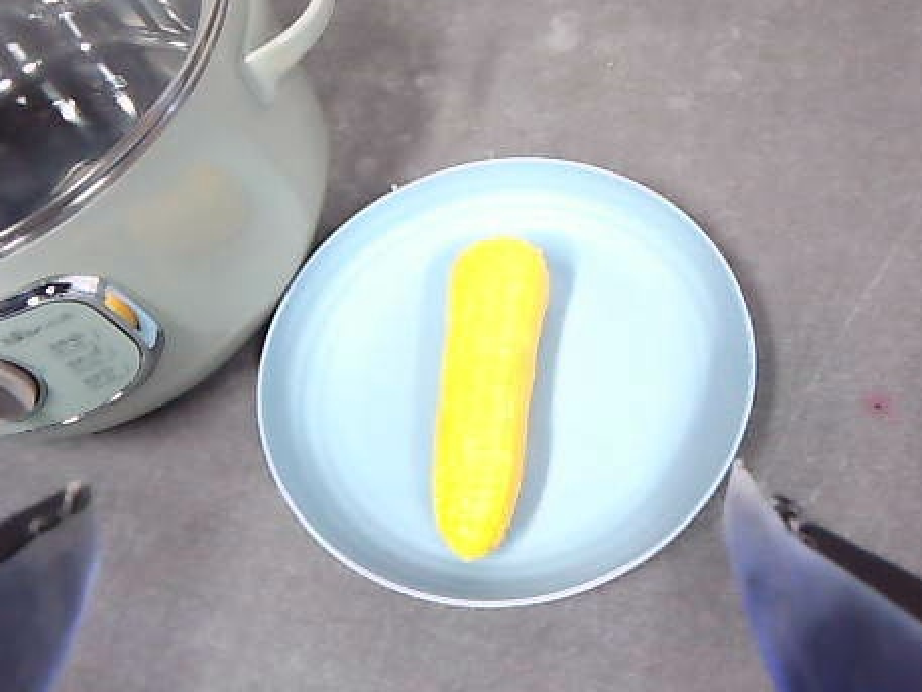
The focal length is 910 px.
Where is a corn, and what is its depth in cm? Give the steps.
Position in the image: (499, 275)
Edge pixels: (473, 558), (503, 239)
Size in pixels = sqrt((503 - 473)^2 + (558 - 239)^2) = 320 px
True size: about 13.0 cm
Distance = focal length * true size / size in pixels = 910 * 13.0 / 320 = 37.0 cm
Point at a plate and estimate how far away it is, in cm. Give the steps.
Position in the image: (642, 388)
Edge pixels: (259, 383), (753, 383)
Size in pixels = 753 - 259 = 494 px
True size: about 19.8 cm
Distance = focal length * true size / size in pixels = 910 * 19.8 / 494 = 36.5 cm
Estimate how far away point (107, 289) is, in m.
0.332
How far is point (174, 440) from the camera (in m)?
0.410
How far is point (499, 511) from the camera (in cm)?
33.1
